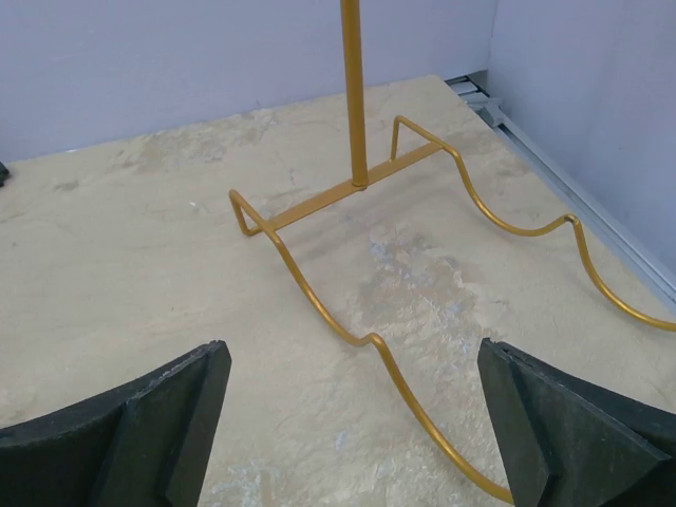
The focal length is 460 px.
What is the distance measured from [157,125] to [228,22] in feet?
0.43

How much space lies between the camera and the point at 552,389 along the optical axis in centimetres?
9.3

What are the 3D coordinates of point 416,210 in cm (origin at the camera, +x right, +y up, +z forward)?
(6.3, 3.4, 36.3)

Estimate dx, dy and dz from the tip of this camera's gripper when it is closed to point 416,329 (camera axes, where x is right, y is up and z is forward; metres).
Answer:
(0.044, -0.019, 0.137)

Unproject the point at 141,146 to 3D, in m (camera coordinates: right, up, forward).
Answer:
(-0.201, 0.109, 0.478)

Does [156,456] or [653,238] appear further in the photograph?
[653,238]

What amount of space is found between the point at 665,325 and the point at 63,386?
0.36 m

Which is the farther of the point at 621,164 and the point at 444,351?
the point at 621,164

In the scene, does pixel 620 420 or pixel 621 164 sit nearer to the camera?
pixel 620 420

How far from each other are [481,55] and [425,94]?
0.331 ft

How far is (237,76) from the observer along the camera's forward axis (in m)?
0.48

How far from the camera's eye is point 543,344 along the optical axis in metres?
0.27

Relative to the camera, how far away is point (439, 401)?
249mm

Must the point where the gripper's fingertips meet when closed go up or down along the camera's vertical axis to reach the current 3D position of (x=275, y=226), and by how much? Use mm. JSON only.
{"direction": "up", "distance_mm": 45}

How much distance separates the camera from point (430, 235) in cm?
34.2

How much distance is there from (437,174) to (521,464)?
311mm

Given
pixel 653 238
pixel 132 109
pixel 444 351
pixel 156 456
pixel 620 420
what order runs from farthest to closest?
pixel 132 109 → pixel 653 238 → pixel 444 351 → pixel 156 456 → pixel 620 420

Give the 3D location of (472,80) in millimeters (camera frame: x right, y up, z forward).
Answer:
(164, 209, 550)

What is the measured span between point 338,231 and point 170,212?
148 millimetres

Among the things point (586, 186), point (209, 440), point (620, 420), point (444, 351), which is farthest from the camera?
point (586, 186)

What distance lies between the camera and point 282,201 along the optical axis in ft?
1.28

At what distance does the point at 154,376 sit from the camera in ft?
0.35

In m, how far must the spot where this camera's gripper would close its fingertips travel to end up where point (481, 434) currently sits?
0.13

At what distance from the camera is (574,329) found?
271 mm

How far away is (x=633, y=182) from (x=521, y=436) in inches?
13.09

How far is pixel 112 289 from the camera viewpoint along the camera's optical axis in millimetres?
337

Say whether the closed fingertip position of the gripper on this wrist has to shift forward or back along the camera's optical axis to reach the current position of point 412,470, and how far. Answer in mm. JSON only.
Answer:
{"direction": "forward", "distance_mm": 77}
